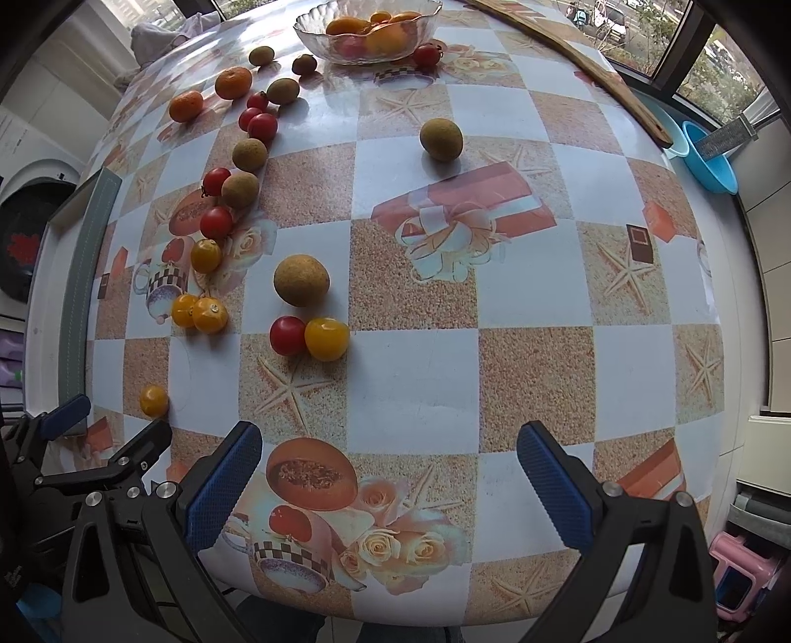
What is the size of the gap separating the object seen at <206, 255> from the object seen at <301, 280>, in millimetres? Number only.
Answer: 53
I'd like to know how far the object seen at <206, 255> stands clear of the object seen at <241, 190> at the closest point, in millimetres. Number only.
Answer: 26
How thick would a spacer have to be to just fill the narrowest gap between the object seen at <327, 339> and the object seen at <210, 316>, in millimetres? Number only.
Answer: 57
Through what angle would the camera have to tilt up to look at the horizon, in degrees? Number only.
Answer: 78
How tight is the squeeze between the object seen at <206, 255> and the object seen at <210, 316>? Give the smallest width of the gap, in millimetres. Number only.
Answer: 20
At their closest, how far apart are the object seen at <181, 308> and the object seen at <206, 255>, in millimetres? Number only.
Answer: 15
